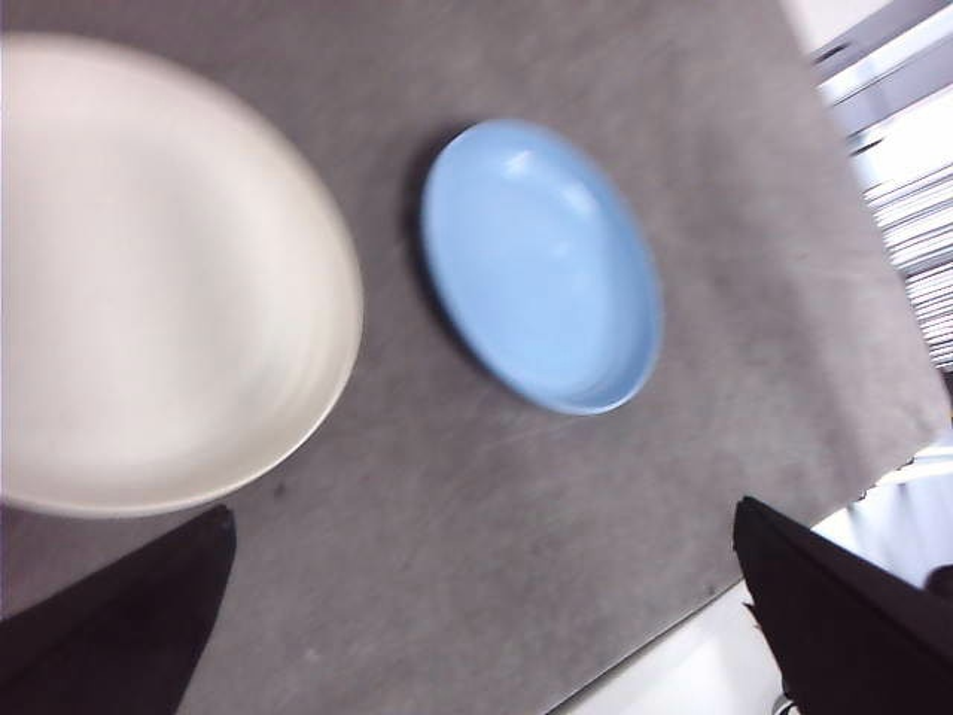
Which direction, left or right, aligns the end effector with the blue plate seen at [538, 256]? right
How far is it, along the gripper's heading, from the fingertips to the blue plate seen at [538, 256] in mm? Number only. 346
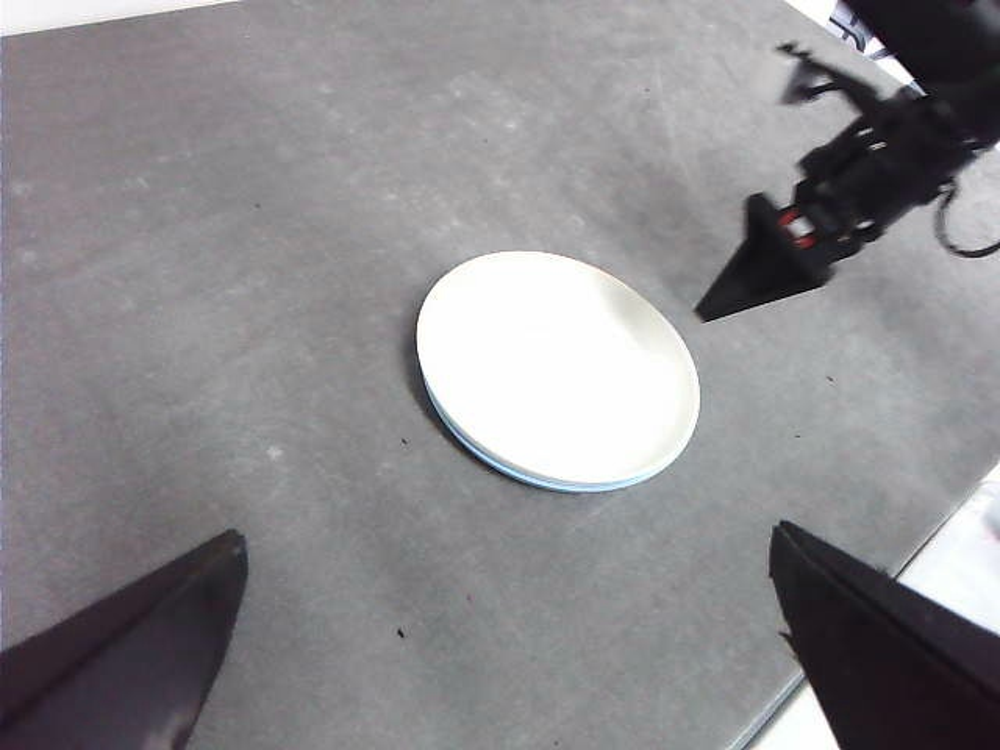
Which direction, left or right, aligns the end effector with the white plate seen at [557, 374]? right
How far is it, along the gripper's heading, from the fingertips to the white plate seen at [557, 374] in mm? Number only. 373
